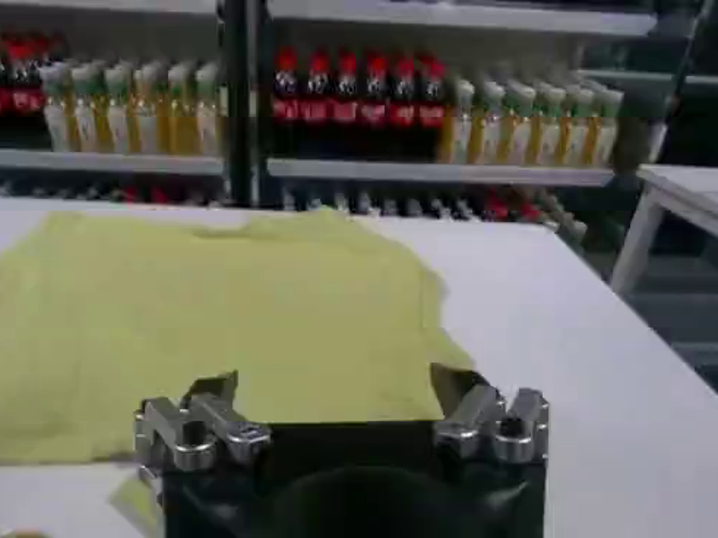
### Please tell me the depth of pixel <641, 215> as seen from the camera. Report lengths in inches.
44.3 inches

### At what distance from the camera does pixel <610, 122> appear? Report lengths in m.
1.222 meters

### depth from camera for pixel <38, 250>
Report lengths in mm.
545 millimeters

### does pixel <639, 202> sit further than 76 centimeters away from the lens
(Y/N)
Y

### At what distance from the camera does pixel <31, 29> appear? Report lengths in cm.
125.5 centimeters

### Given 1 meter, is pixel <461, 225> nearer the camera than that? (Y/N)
Y

